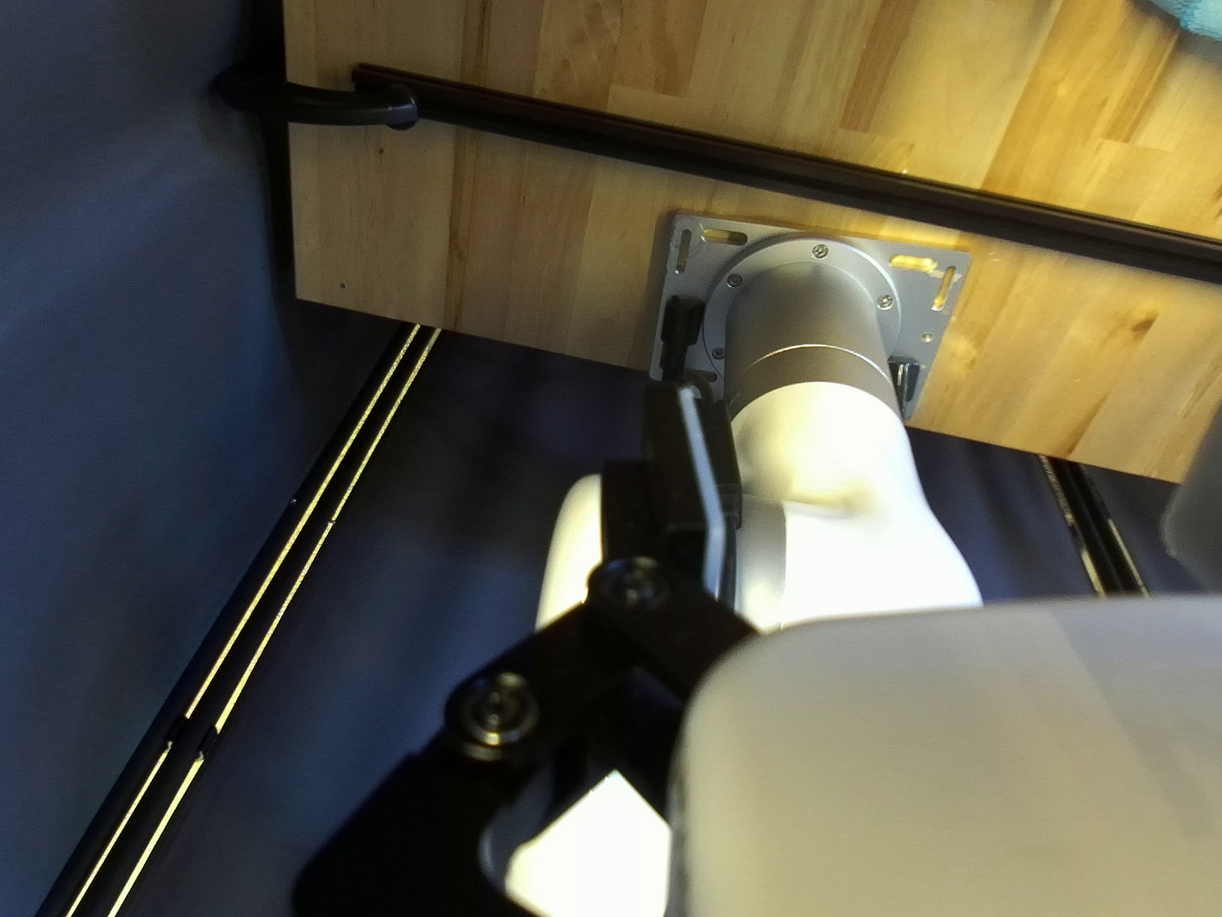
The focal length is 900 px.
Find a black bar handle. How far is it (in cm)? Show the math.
Pixel: (256, 93)
Endpoints: (213, 84), (420, 114)
Size in the image = sqrt((420 - 213)^2 + (114 - 84)^2) = 209 px
Actual size ≈ 12.0 cm
Distance from the camera = focal length * actual size / size in the image = 900 * 12.0 / 209 = 51.7 cm
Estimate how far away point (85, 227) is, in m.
0.435
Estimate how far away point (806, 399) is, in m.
0.430
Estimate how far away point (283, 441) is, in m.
0.743
